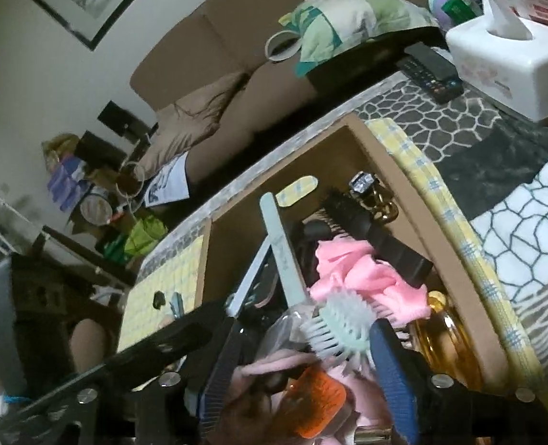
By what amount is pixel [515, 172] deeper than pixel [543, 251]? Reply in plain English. The gap is 5.2 cm.
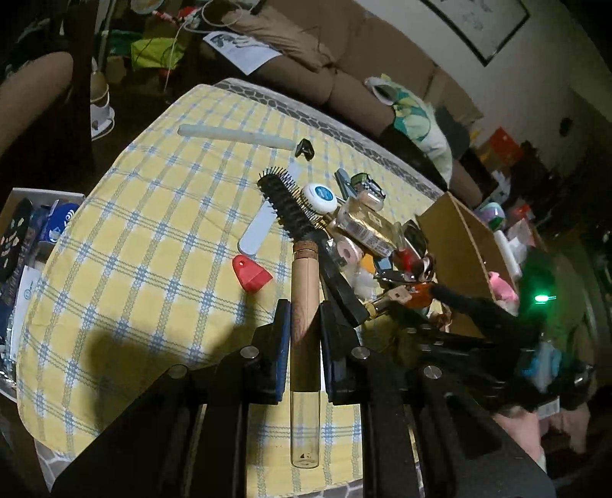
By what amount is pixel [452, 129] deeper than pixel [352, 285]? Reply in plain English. The gap is 98.6 cm.
